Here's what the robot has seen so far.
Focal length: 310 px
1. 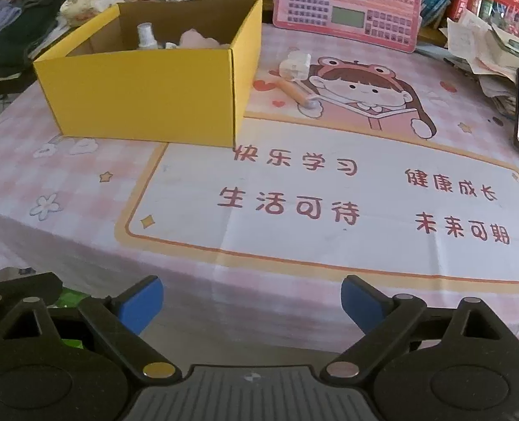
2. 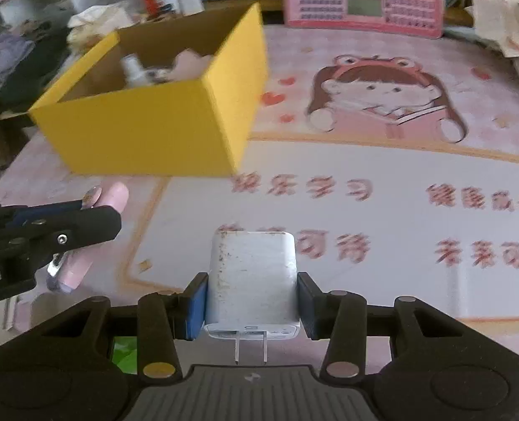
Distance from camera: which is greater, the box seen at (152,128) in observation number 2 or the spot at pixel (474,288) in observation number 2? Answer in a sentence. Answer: Comparing the spot at pixel (474,288) in observation number 2 and the box seen at (152,128) in observation number 2, the more distant object is the box seen at (152,128) in observation number 2.
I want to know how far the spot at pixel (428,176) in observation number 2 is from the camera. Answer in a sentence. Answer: Along the camera's viewing axis, the spot at pixel (428,176) in observation number 2 is 28.4 centimeters out.
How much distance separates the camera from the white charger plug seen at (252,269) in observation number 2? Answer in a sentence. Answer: Along the camera's viewing axis, the white charger plug seen at (252,269) in observation number 2 is 13.2 centimeters out.
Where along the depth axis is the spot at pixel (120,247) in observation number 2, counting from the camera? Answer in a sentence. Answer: The image puts the spot at pixel (120,247) in observation number 2 at a depth of 29.1 centimeters.
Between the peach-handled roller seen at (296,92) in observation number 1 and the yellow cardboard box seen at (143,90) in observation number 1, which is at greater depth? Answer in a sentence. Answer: Ranking the peach-handled roller seen at (296,92) in observation number 1 and the yellow cardboard box seen at (143,90) in observation number 1 by depth, the farther comes out as the peach-handled roller.
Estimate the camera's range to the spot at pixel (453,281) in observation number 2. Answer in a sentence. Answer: From where the picture was taken, the spot at pixel (453,281) in observation number 2 is about 21.8 centimeters away.
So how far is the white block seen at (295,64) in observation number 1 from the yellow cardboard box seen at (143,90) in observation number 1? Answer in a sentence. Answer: The distance separating the white block seen at (295,64) in observation number 1 and the yellow cardboard box seen at (143,90) in observation number 1 is roughly 24.0 centimeters.
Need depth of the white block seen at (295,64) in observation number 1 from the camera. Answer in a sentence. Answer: The image puts the white block seen at (295,64) in observation number 1 at a depth of 42.4 centimeters.
